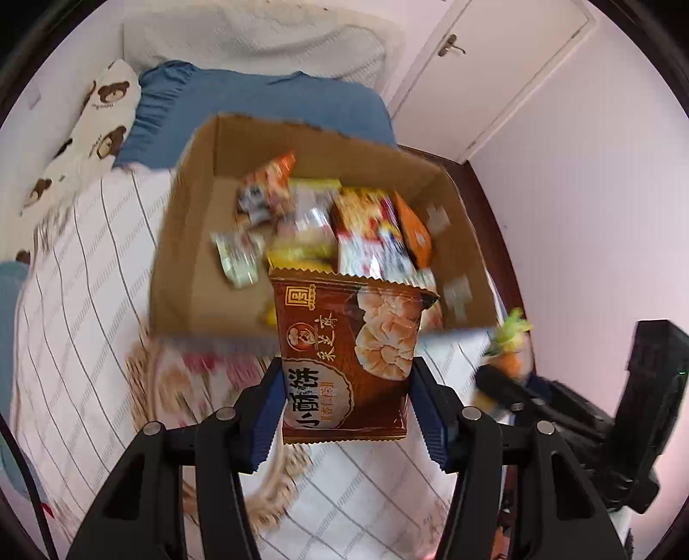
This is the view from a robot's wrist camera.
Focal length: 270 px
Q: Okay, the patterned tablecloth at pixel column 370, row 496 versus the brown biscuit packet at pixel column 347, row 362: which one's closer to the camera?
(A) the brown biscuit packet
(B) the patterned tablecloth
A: A
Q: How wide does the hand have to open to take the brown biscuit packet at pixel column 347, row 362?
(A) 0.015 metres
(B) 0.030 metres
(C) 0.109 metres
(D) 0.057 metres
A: D
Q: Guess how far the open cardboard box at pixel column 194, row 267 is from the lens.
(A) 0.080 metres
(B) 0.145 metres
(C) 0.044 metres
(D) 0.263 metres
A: D
